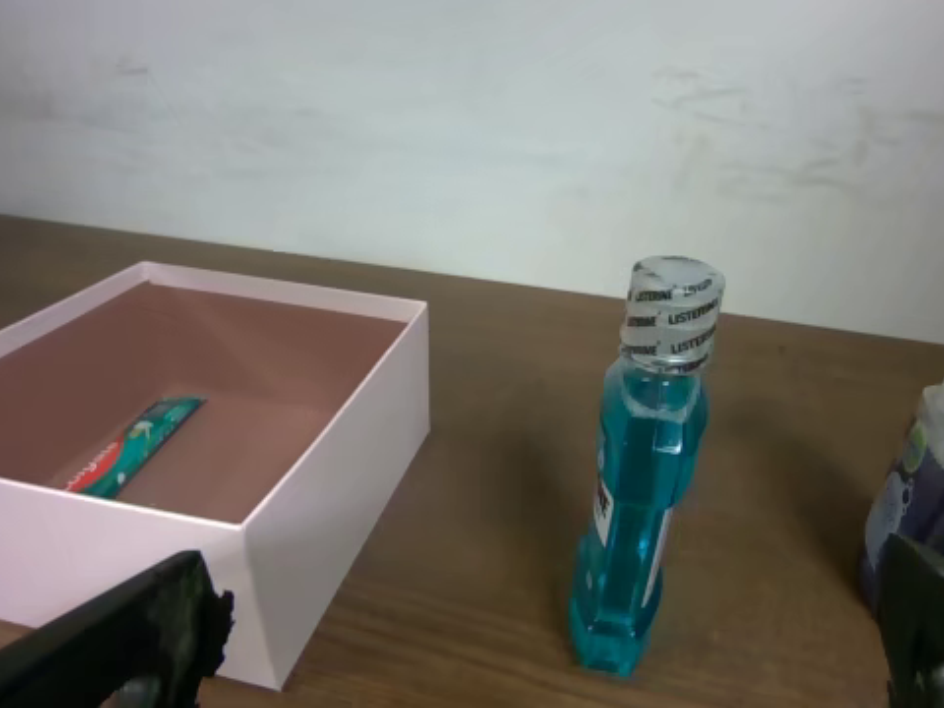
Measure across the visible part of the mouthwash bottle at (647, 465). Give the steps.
Real size ≈ 3.3 cm
Edge pixels: (598, 458), (693, 473)
Size in pixels = √((693 − 598)² + (473 − 458)²) = 96 px
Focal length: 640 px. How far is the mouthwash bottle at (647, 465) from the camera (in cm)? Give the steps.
Distance from the camera = focal length × real size ÷ size in pixels = 640 × 3.3 ÷ 96 = 22.0 cm
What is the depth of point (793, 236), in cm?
56.8
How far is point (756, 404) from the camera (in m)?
0.477
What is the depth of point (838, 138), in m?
0.523
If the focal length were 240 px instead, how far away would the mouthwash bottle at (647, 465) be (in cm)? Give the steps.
Distance from the camera = focal length × real size ÷ size in pixels = 240 × 3.3 ÷ 96 = 8.2 cm
